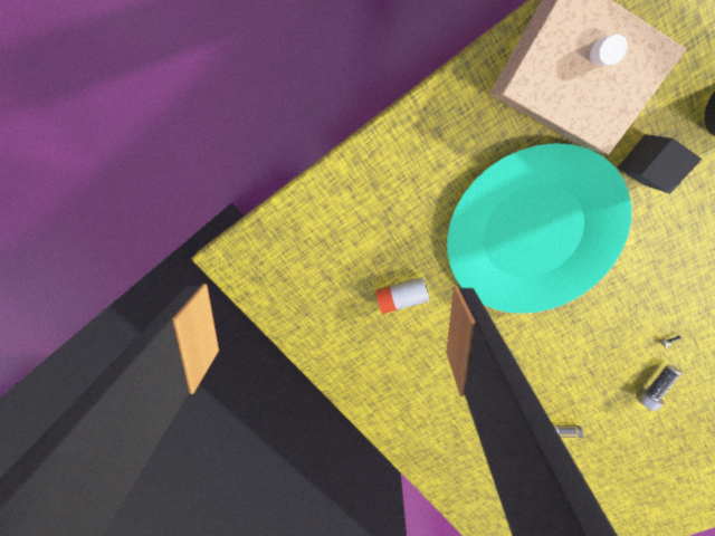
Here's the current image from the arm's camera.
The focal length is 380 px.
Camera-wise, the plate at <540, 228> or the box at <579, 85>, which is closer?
box
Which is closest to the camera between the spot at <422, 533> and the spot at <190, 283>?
spot at <190, 283>
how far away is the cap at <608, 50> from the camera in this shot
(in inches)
10.4
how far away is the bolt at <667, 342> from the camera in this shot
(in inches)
16.4
